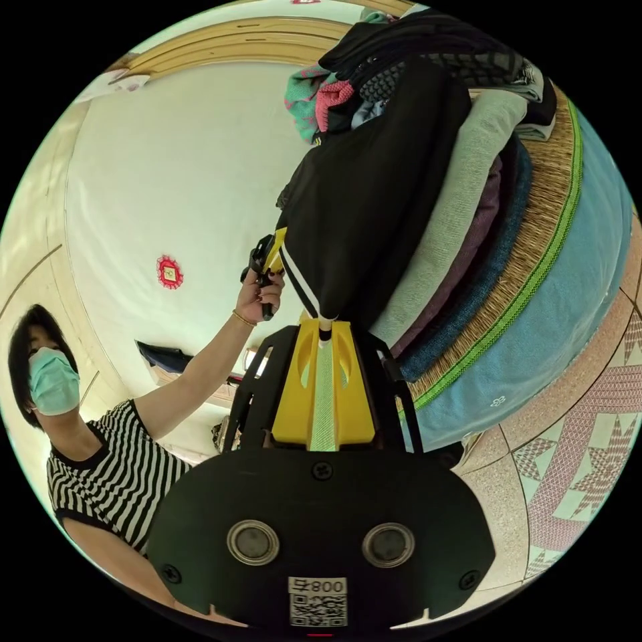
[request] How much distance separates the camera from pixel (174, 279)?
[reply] roughly 31 inches
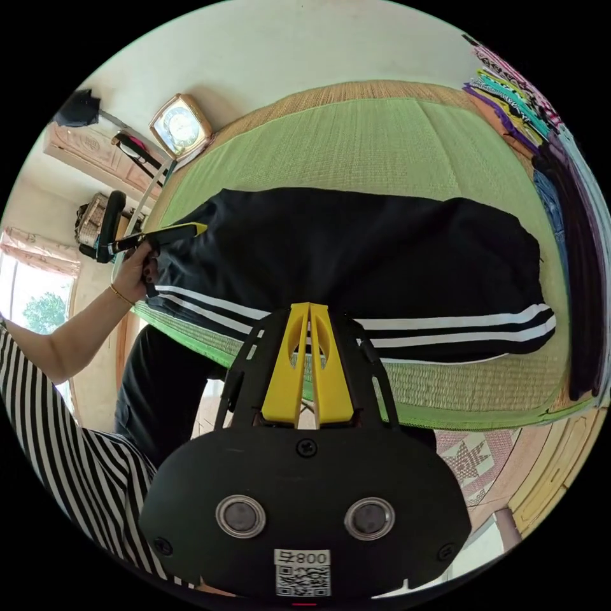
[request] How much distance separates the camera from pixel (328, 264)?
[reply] roughly 10 inches
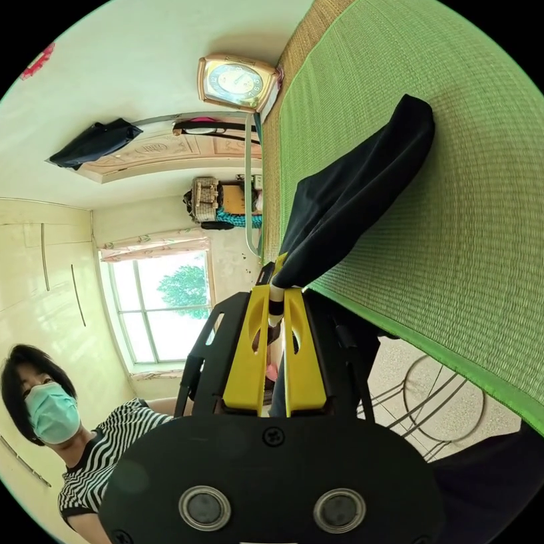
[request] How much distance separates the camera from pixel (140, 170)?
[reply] roughly 74 inches
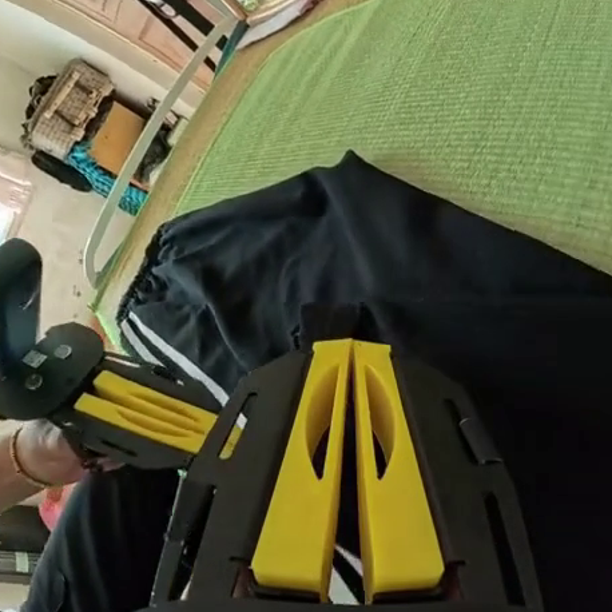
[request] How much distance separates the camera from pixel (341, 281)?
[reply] roughly 13 inches
